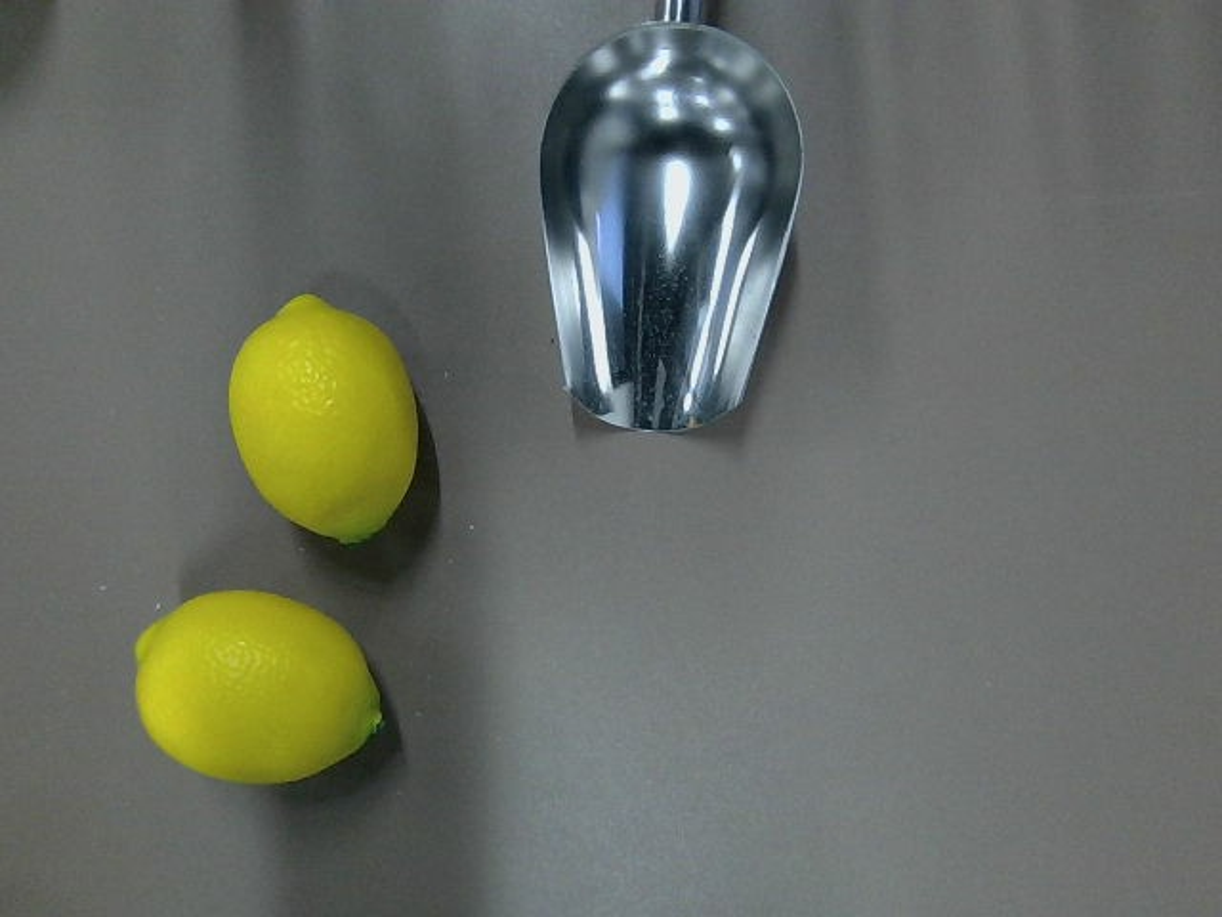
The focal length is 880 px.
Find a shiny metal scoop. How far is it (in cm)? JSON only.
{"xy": [673, 138], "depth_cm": 32.7}
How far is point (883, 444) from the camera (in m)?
0.37
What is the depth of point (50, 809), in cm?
37.5
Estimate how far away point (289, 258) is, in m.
0.37
